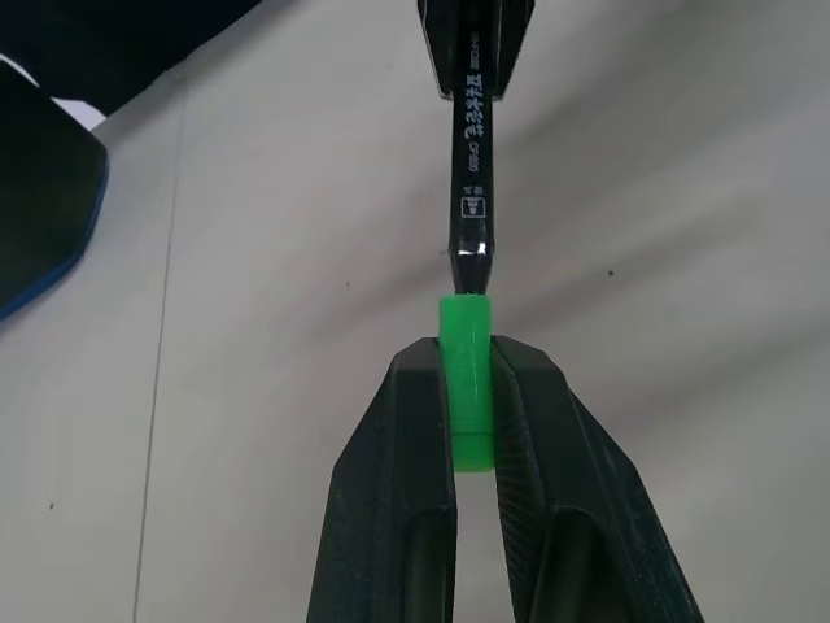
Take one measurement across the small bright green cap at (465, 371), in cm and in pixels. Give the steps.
Physical size ≈ 3.2 cm
Edges: (463, 295), (468, 471)
Size in the image = sqrt((468 - 463)^2 + (471 - 295)^2) = 176 px
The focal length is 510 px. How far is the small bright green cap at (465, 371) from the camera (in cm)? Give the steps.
Distance = focal length * physical size / size in the image = 510 * 3.2 / 176 = 9.3 cm
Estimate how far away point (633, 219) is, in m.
0.182
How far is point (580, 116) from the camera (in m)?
0.215
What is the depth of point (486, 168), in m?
0.113
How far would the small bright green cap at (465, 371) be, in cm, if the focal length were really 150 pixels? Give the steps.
Distance = focal length * physical size / size in the image = 150 * 3.2 / 176 = 2.7 cm
